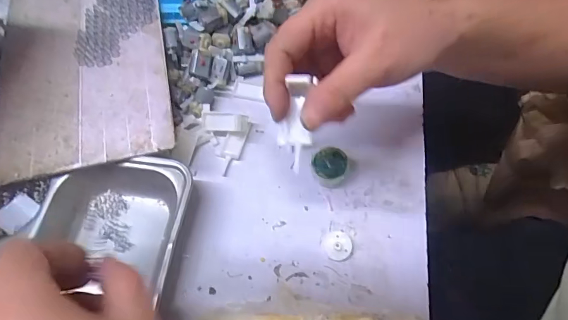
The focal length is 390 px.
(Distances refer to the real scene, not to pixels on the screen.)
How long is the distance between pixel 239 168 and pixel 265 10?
0.534ft

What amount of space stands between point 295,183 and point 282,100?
128 mm

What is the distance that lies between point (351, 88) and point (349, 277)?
0.161m

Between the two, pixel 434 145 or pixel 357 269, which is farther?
pixel 434 145

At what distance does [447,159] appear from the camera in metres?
0.960

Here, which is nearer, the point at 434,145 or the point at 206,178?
the point at 206,178

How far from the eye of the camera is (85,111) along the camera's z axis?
1.106ft

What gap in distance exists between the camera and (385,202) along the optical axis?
0.340m

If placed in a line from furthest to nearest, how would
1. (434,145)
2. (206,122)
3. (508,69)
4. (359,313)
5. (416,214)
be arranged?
(434,145)
(206,122)
(416,214)
(508,69)
(359,313)

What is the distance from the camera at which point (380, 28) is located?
0.737 feet

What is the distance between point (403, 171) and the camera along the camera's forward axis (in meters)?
0.352

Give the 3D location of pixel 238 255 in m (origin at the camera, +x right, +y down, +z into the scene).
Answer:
(-0.037, 0.078, 0.323)

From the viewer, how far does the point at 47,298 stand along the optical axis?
0.505ft

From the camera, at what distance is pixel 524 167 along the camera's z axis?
0.589 metres

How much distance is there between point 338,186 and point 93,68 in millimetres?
246

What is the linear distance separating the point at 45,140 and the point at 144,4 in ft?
0.541

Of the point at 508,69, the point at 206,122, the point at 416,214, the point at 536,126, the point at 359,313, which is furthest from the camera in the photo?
the point at 536,126

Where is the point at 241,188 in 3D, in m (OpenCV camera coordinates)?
(-0.037, 0.025, 0.349)

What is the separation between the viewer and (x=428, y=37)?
9.01 inches

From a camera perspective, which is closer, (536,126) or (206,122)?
(206,122)

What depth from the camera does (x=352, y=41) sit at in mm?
228

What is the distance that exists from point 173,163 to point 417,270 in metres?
0.212

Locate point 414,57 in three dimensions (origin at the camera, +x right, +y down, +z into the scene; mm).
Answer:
(77, -60, 231)
